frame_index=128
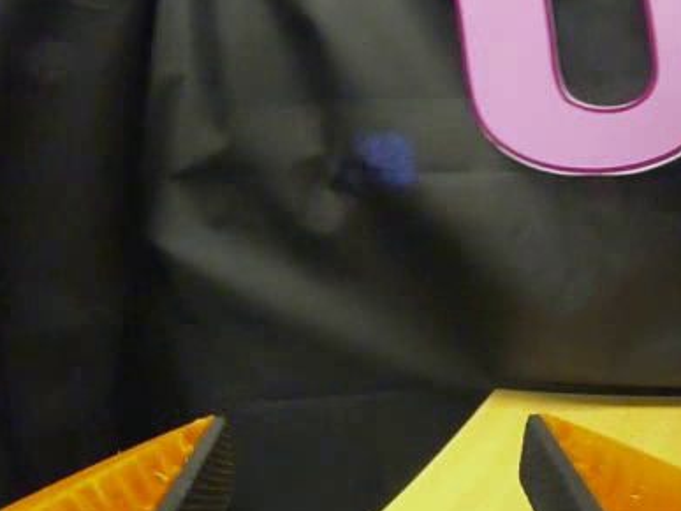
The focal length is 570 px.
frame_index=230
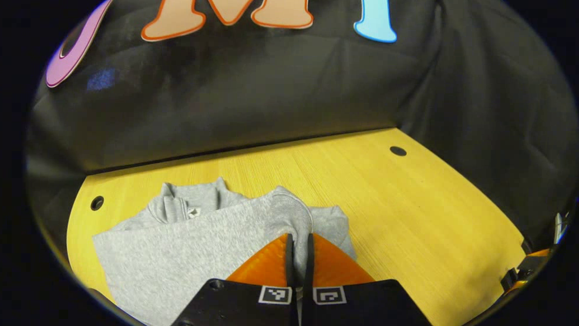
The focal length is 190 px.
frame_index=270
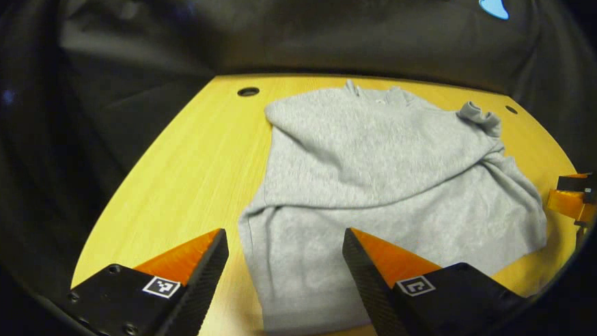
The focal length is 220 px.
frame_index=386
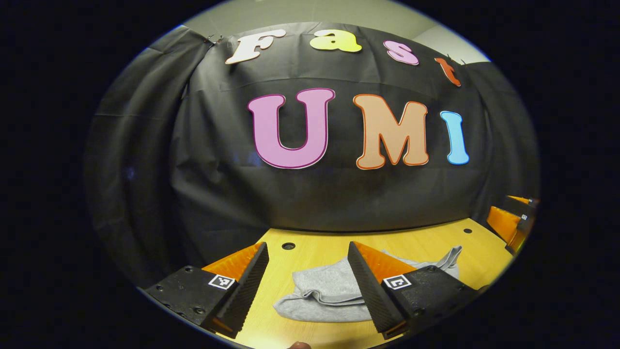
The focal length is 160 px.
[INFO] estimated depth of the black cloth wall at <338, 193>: 47.3 cm
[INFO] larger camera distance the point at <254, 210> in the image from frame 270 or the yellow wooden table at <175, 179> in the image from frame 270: the yellow wooden table at <175, 179> in the image from frame 270
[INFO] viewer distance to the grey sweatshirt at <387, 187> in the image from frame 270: 24.8 cm
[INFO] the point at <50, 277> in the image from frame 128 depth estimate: 52.9 cm
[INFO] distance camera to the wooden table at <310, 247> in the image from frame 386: 53.1 cm
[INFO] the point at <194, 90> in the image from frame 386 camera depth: 39.3 cm
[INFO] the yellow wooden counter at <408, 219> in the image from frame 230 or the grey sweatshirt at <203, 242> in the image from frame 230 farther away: the yellow wooden counter
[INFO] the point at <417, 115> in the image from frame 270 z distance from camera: 32.8 cm
